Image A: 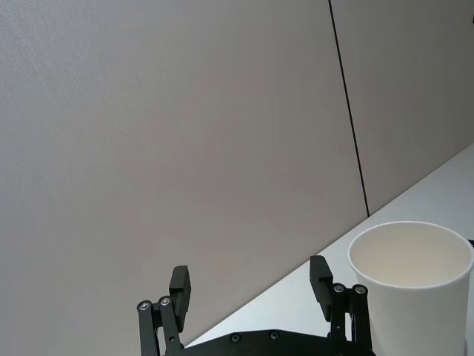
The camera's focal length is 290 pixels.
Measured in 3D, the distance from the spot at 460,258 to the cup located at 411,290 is 6.8cm.
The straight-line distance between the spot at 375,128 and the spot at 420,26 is 21.1cm.
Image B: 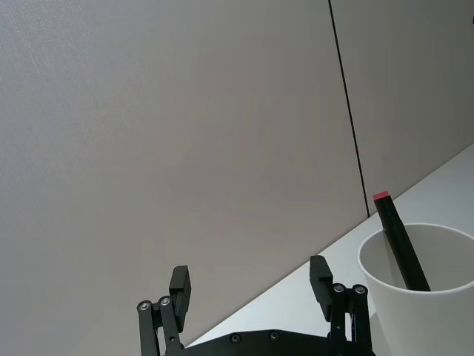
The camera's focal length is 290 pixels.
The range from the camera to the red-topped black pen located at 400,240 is 24.9cm.
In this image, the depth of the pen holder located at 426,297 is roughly 19.6cm.
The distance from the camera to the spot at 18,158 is 25.6cm.
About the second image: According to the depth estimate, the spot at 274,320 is 36.1cm from the camera.
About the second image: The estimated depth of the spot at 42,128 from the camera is 26.2cm.
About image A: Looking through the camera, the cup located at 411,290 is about 19.8cm away.
